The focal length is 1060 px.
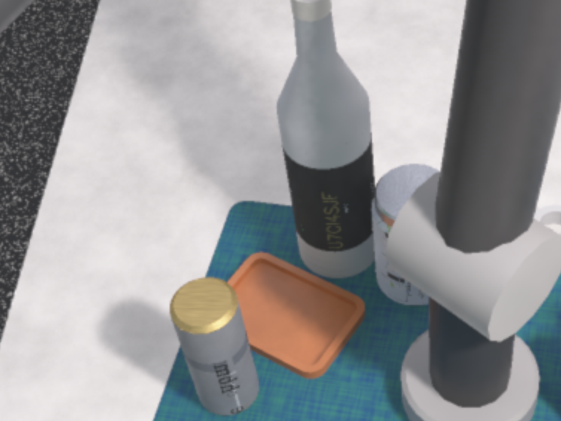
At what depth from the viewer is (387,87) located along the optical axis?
1.139m

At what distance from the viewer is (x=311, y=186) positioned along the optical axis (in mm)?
889

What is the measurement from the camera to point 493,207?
66.3 centimetres

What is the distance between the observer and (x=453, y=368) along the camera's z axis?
2.627 feet

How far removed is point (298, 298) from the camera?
96.7cm

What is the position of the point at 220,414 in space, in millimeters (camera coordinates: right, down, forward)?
(-51, 173, 894)

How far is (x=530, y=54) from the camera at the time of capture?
584mm

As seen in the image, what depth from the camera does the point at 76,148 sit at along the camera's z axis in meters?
1.131

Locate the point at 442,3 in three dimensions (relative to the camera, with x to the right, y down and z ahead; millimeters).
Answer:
(187, -238, 1218)

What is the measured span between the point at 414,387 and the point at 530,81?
0.340m

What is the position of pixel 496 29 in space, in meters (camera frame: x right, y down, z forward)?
(0.119, -0.100, 0.582)

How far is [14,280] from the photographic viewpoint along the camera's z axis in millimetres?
1879

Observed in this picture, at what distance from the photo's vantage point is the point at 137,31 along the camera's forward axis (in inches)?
48.96
